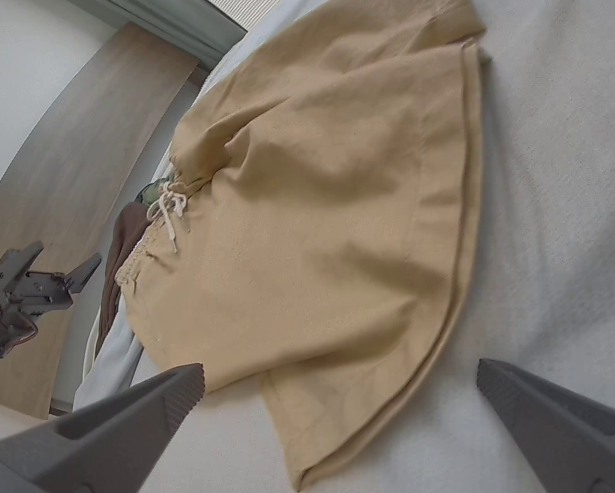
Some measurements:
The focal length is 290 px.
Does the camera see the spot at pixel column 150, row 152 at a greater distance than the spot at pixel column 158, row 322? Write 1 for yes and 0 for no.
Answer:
1
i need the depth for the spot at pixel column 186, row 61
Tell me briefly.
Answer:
45.6 inches from the camera.
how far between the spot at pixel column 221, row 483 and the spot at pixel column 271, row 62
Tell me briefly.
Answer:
~13.7 inches
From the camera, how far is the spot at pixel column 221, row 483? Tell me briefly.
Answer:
Roughly 6.0 inches from the viewpoint.
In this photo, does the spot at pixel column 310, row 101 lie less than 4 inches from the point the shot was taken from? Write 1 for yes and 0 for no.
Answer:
0
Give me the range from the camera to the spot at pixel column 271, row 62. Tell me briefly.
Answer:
That's 10.4 inches.
